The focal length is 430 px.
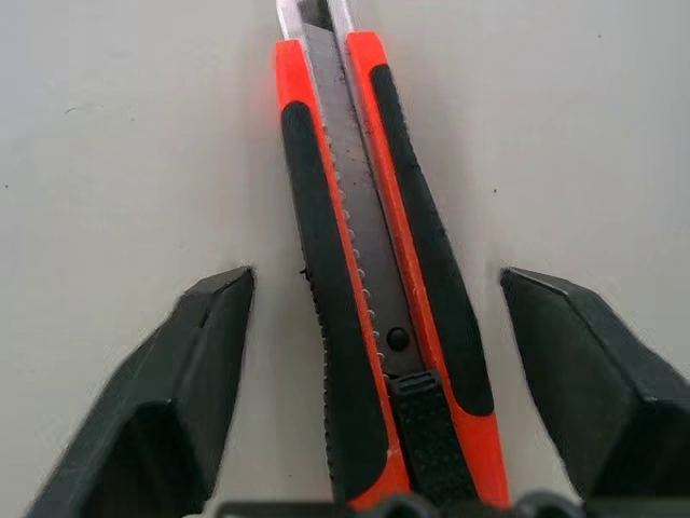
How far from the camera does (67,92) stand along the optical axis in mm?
104

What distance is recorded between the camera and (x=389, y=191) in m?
0.098

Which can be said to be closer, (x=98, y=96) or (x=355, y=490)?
(x=355, y=490)

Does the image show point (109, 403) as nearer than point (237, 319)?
Yes

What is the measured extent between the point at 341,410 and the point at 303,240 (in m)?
0.037

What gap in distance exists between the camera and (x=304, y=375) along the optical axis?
0.324 feet

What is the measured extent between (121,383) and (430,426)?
0.057 m

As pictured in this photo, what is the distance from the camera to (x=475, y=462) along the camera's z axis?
85mm

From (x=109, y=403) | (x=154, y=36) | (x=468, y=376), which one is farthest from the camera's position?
(x=154, y=36)

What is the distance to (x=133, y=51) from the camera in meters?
0.108

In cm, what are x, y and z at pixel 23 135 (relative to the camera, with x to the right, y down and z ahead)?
(-7.8, -3.0, 10.2)

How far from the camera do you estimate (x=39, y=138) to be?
0.102 metres

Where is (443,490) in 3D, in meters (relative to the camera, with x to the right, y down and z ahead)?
(0.019, 0.044, 0.081)

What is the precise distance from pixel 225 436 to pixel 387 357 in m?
0.036

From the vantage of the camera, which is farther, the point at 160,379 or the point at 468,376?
the point at 468,376

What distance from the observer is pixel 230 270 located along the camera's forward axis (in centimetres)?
10.2

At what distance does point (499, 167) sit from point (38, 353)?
0.403ft

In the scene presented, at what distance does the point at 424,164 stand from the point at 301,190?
0.038 m

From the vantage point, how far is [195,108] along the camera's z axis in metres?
0.107

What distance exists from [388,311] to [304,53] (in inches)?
2.64

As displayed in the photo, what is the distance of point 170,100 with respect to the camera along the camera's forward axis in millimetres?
107

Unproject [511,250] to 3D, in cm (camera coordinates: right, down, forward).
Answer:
(4.4, -0.3, 11.3)

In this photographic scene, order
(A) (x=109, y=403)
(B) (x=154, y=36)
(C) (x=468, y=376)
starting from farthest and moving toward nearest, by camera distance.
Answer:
(B) (x=154, y=36)
(C) (x=468, y=376)
(A) (x=109, y=403)
